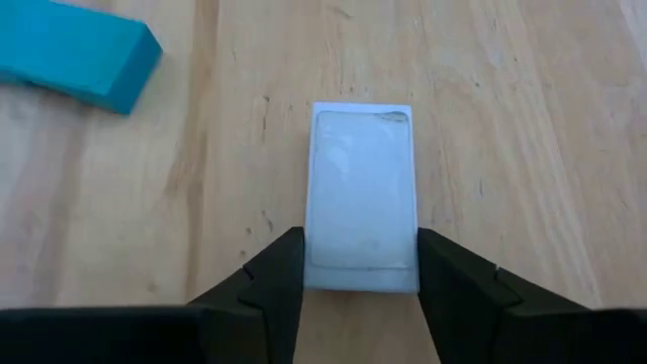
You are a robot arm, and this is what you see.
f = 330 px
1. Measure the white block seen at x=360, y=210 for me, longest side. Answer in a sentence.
Taking its longest dimension, the white block seen at x=360, y=210 measures about 5.9 centimeters.
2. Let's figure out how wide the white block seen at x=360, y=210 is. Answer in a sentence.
In reality, the white block seen at x=360, y=210 is 3.3 centimeters wide.
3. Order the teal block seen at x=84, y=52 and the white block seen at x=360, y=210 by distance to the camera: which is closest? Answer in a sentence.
Looking at the teal block seen at x=84, y=52 and the white block seen at x=360, y=210, the camera sits closer to the white block.
